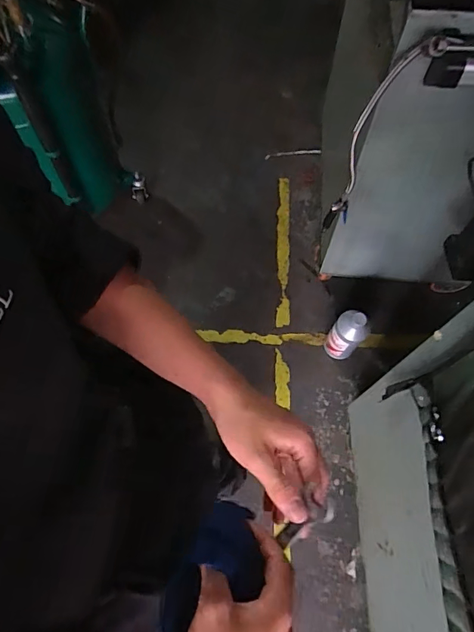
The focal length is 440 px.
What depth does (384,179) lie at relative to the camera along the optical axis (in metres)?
1.011

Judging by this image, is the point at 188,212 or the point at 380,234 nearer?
the point at 380,234

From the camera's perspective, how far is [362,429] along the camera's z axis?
1153 millimetres

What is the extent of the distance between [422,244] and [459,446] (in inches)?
29.03

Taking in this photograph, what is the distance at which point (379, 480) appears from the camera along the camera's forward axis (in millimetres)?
1077

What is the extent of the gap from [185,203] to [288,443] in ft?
4.694

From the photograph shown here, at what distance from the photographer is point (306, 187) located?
1.812 m

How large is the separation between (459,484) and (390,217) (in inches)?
28.62

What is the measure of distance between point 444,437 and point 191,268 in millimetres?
1225

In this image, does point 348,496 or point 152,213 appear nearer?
point 348,496

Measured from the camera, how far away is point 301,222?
5.459 ft

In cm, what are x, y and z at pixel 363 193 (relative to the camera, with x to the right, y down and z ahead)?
(30.5, -29.9, 105.9)

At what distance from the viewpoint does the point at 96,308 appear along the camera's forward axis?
0.398 m

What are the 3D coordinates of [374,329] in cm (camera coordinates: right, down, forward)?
(46.9, 4.4, 152.3)

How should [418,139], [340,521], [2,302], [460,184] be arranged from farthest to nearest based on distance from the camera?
[340,521], [460,184], [418,139], [2,302]

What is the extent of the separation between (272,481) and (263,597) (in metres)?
0.084

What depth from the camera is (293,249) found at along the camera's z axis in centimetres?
167.0

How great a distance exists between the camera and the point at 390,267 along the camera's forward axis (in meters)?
1.289

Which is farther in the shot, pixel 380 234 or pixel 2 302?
pixel 380 234

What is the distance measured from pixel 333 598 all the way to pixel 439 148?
1173 millimetres

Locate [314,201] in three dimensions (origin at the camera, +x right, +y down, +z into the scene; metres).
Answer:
(0.305, -0.456, 1.730)

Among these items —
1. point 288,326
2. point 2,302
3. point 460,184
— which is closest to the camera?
point 2,302

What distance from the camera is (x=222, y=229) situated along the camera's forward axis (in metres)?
1.693
